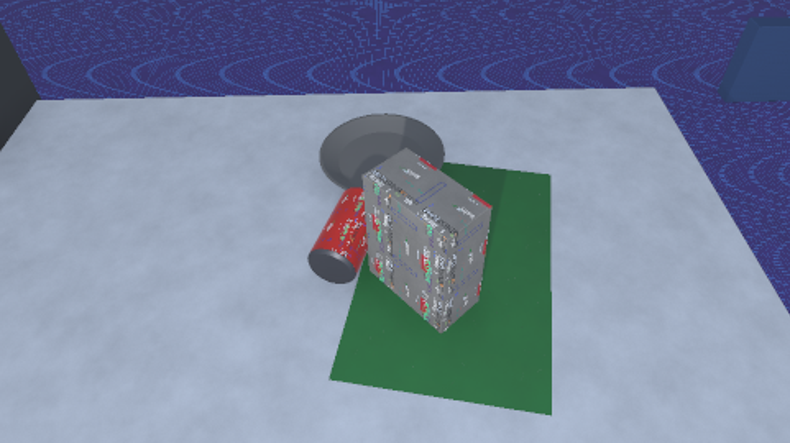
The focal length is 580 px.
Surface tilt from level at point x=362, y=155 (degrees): 0
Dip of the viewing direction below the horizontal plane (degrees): 48
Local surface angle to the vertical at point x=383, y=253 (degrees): 0
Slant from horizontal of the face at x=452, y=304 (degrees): 90
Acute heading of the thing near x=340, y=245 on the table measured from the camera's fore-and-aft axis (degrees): 19
